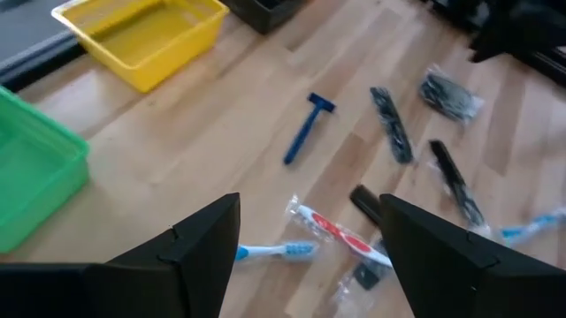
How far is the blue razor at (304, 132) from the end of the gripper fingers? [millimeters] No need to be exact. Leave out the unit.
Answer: 255
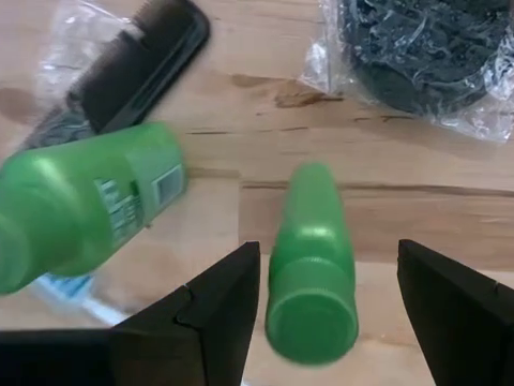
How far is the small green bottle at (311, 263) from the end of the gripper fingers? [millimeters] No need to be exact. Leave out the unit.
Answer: 23
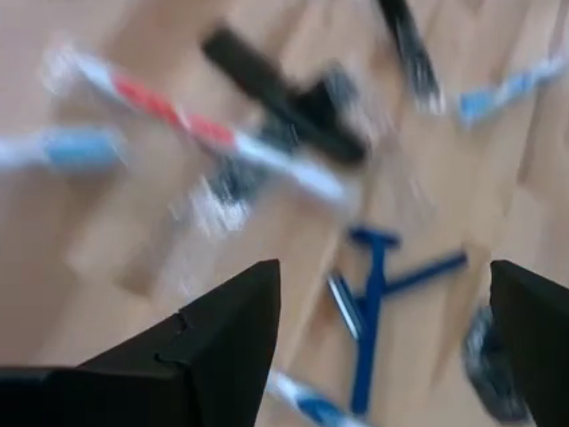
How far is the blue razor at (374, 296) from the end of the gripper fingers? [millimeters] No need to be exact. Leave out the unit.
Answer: 169
